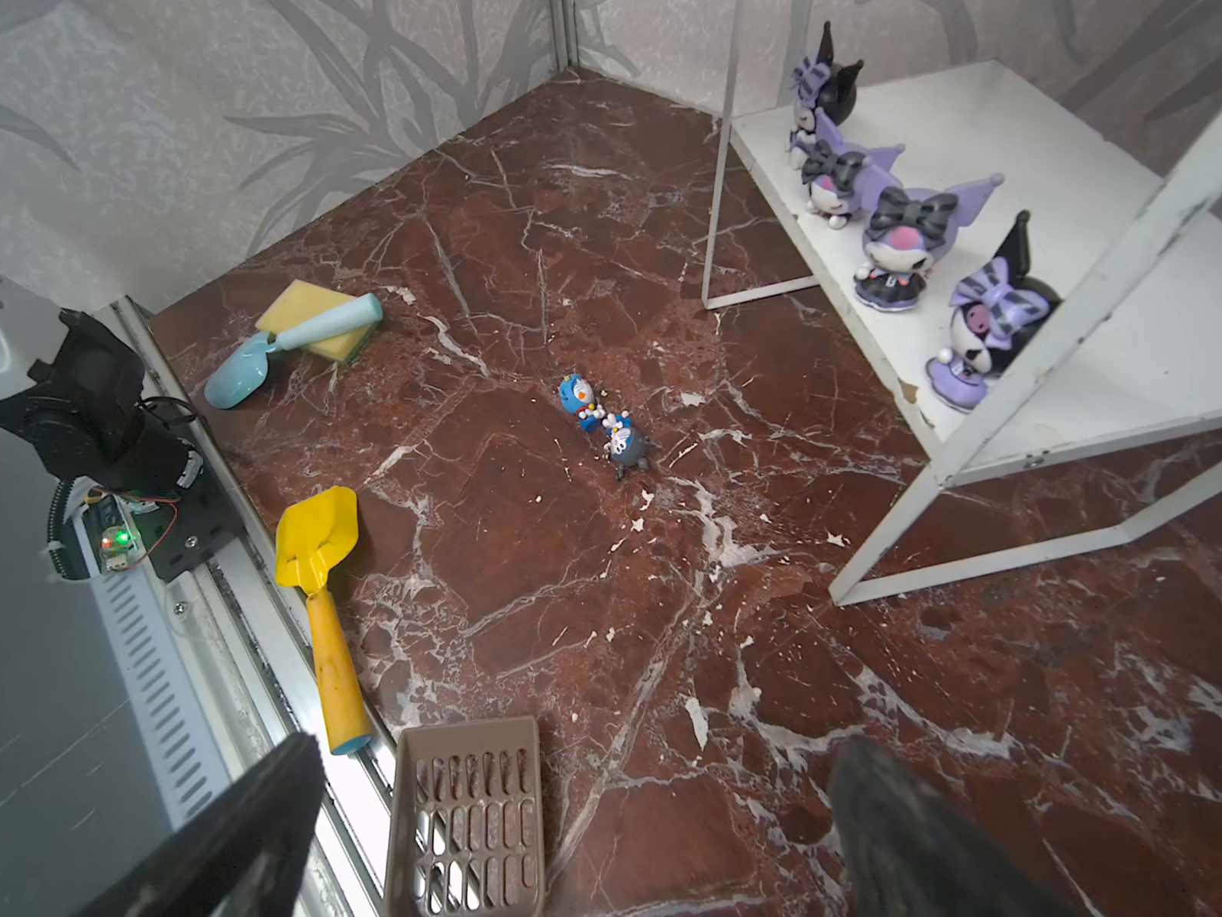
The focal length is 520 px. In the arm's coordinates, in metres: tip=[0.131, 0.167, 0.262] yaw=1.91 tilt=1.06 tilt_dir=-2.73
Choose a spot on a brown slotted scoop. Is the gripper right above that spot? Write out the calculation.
Brown slotted scoop: pixel (463, 864)
Going straight down, the gripper lands at: (625, 808)
Offset right in the picture ≈ -0.096 m
Offset up in the picture ≈ -0.025 m
Picture right, in the arm's axes = (cos(yaw), sin(yaw)) = (cos(1.91), sin(1.91)) = (-0.333, 0.943)
Picture up, in the arm's axes = (-sin(yaw), cos(yaw)) = (-0.943, -0.333)
Move = offset right × picture right + offset up × picture up = -0.096 × (-0.333, 0.943) + (-0.025) × (-0.943, -0.333) = (0.056, -0.082) m
Goal = tip + move = (0.131, 0.167) + (0.056, -0.082) = (0.187, 0.085) m
Distance to move = √(0.056² + (-0.082)²) = 0.099 m
Lined up (within 0.02 m)? 0.099 ≥ 0.02, so no
